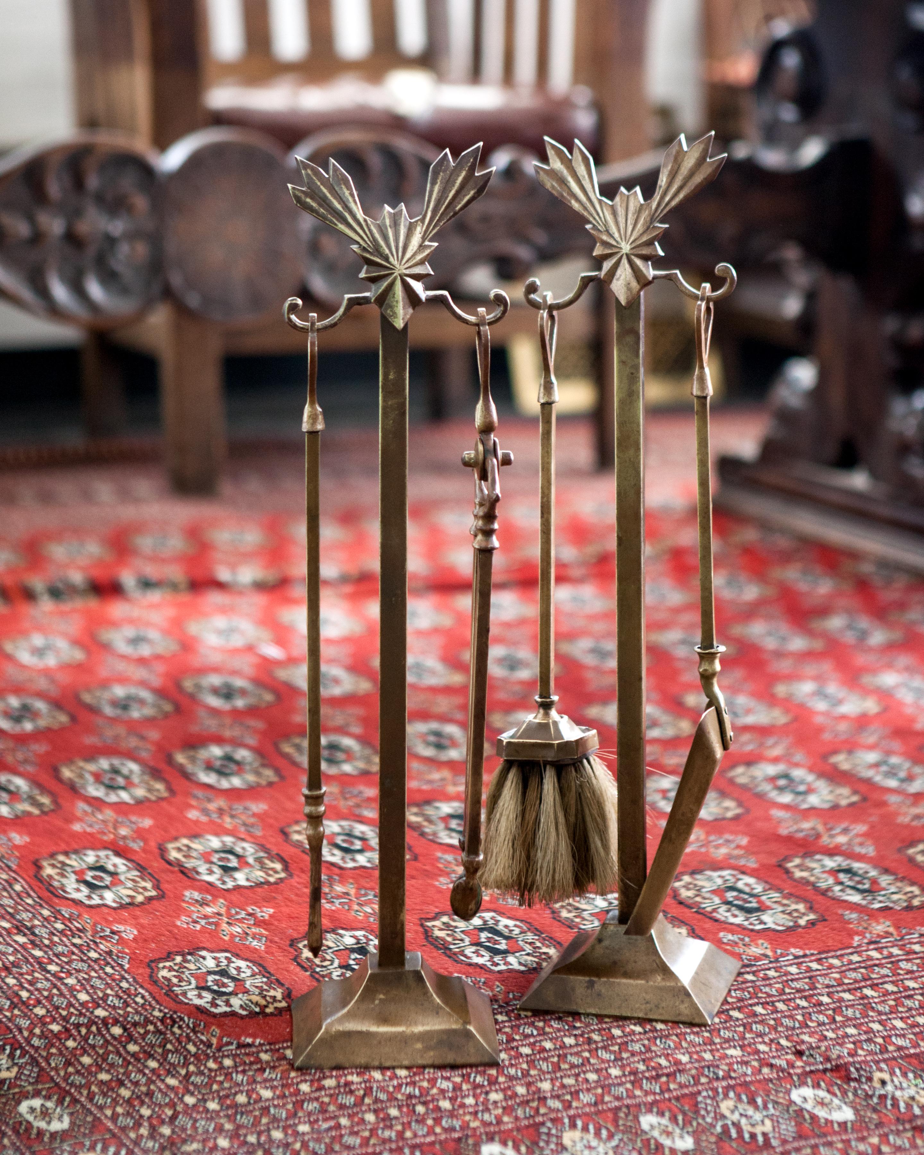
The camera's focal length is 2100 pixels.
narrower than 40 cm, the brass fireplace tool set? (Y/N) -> Y.
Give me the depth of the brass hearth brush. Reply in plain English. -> Somewhere near 166 cm.
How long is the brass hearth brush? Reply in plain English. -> Around 49 cm, longest side.
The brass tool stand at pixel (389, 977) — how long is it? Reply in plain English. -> 70 cm or so.
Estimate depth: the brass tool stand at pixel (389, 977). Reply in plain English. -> It's 164 cm away.
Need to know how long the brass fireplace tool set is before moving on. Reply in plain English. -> It comes to about 72 cm.
